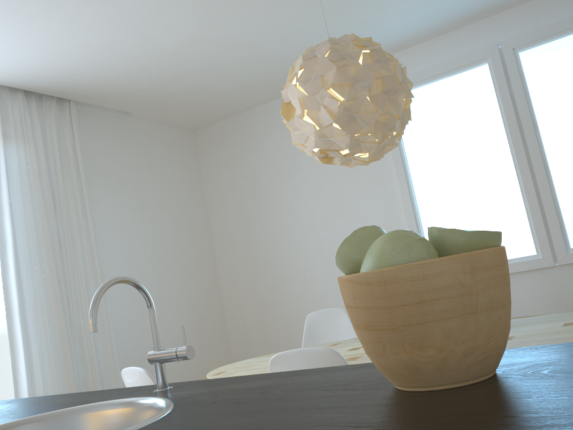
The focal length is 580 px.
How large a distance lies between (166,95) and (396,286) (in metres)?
4.10

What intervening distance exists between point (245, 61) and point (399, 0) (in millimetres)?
1142

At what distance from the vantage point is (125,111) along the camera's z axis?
4.64 meters

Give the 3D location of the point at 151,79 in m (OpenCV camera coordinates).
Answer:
(-0.97, -0.97, 4.09)

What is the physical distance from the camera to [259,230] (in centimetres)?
512

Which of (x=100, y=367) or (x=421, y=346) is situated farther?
(x=100, y=367)

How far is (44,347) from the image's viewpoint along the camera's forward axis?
3.59 m

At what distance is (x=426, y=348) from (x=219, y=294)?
477cm

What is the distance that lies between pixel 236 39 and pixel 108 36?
808 mm

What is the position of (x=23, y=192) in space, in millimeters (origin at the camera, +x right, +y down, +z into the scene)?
(-1697, -146, 3719)

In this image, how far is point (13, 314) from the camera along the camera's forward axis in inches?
139

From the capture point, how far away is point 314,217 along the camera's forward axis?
483 cm

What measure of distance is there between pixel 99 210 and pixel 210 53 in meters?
1.45

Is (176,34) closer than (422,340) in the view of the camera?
No

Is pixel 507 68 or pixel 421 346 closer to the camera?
pixel 421 346

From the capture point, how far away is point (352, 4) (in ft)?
11.5

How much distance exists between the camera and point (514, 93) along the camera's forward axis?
397 centimetres

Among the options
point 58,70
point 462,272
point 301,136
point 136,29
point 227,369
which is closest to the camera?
point 462,272

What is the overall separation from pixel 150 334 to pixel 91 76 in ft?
6.50

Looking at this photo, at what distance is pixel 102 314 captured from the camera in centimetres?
406

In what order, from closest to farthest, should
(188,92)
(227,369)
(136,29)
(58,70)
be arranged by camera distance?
1. (227,369)
2. (136,29)
3. (58,70)
4. (188,92)

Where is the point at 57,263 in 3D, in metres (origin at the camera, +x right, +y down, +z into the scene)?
(-1.50, 0.31, 3.80)

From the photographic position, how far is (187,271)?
16.4 feet
